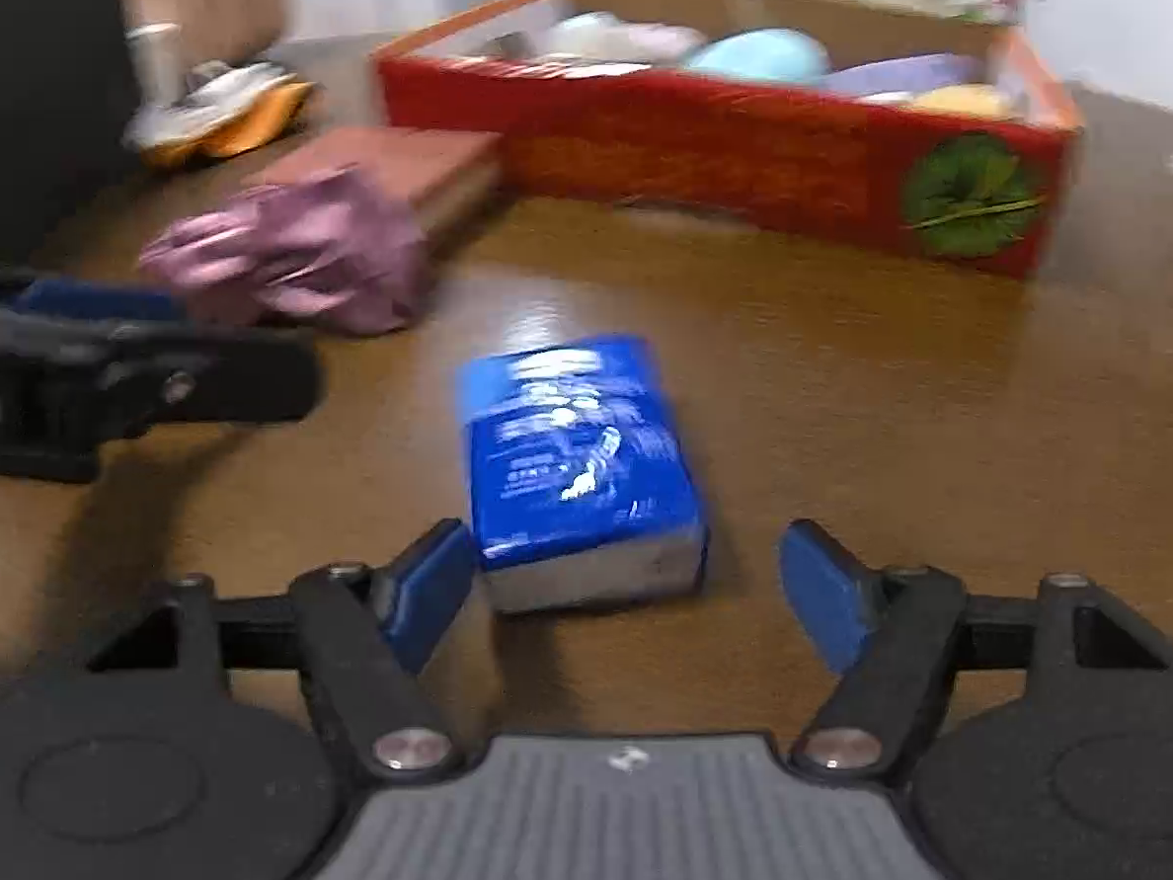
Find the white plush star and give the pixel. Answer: Not in this picture.
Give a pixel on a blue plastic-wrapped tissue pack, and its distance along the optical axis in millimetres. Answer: (581,458), 171 mm
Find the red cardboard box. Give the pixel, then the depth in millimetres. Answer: (758,152), 294 mm
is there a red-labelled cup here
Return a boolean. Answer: False
